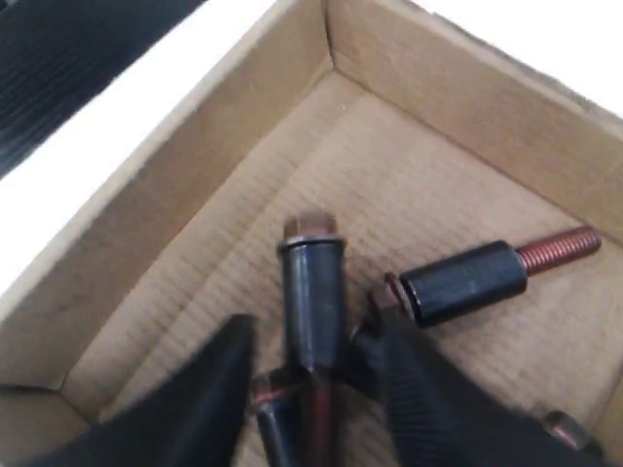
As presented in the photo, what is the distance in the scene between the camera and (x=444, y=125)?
0.175 m

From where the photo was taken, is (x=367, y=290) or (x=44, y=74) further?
(x=44, y=74)

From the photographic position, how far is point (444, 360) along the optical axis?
0.308ft

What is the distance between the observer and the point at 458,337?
0.510ft

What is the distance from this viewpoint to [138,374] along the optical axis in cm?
15.5

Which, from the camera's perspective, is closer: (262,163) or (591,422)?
(591,422)

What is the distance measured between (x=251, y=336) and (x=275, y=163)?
3.17 inches

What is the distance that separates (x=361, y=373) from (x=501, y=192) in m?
0.080

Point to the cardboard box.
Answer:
(427, 68)

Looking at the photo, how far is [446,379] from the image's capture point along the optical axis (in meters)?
0.086

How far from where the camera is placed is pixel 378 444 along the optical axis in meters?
0.146

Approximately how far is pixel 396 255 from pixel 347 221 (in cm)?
2.1

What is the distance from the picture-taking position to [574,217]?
0.544 feet

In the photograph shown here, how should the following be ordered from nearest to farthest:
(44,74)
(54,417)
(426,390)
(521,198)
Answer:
(426,390), (54,417), (521,198), (44,74)

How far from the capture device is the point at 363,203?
17.2cm

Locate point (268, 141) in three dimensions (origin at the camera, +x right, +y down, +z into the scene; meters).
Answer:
(-0.017, -0.027, 0.183)

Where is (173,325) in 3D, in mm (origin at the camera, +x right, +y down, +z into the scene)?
(-46, 37, 160)
